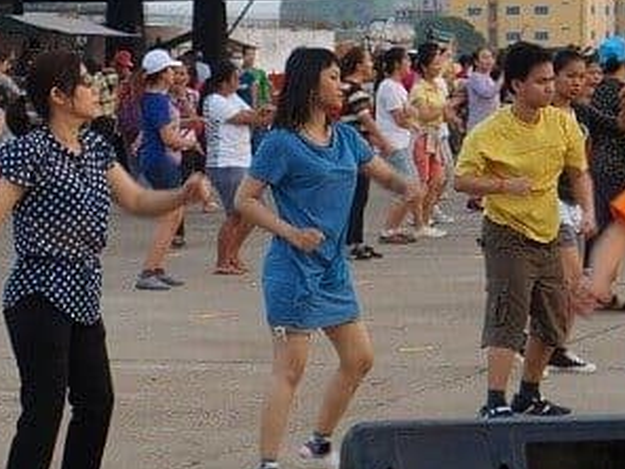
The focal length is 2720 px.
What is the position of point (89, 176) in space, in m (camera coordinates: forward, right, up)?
(8.50, -0.70, 0.18)

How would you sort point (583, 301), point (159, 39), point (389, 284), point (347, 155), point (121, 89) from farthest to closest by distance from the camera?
1. point (159, 39)
2. point (121, 89)
3. point (389, 284)
4. point (347, 155)
5. point (583, 301)

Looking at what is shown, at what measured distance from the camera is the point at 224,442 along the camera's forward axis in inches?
439

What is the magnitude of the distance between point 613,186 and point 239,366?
11.1ft

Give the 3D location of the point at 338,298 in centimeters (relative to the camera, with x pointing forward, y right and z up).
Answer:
(969, 9, -23)

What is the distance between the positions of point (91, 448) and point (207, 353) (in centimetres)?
589

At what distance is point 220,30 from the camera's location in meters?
56.6

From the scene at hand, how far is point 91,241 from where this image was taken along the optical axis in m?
8.39

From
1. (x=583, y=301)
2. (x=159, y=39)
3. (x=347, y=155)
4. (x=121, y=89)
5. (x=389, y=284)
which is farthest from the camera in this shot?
(x=159, y=39)

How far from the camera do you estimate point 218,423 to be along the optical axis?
11723 mm

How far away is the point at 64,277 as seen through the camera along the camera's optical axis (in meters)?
8.28

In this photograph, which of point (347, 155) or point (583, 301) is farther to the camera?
point (347, 155)

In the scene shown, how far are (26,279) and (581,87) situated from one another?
5.07 m

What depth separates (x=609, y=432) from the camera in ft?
17.8

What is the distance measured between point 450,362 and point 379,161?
401cm

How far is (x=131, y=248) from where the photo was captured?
22.3m

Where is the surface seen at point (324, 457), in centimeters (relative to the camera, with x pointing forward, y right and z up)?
(1016, 4, -83)

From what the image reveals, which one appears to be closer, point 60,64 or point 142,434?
point 60,64

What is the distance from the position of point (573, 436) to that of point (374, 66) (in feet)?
67.0

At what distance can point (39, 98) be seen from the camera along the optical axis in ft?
28.0

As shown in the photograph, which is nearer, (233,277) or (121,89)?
(233,277)

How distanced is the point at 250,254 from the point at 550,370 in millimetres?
8030

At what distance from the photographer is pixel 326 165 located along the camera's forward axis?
9.72 metres
